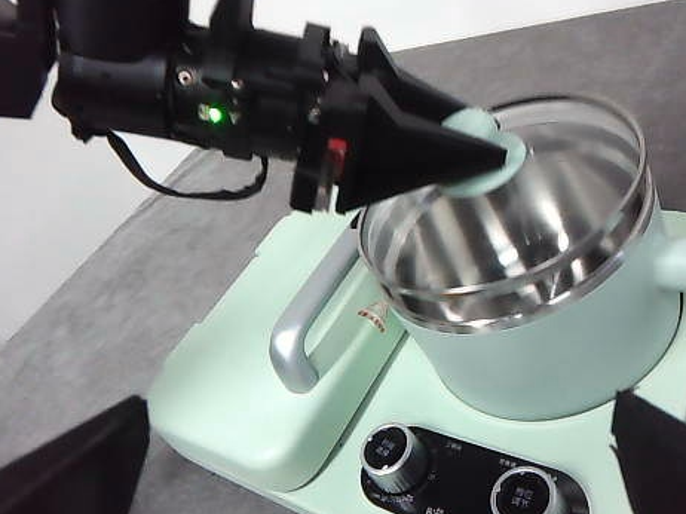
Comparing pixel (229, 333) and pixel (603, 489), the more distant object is pixel (229, 333).
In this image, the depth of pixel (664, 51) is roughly 24.9 inches.
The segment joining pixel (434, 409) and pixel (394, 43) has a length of 26.8 inches.
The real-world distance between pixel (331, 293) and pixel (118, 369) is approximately 15.1 inches.
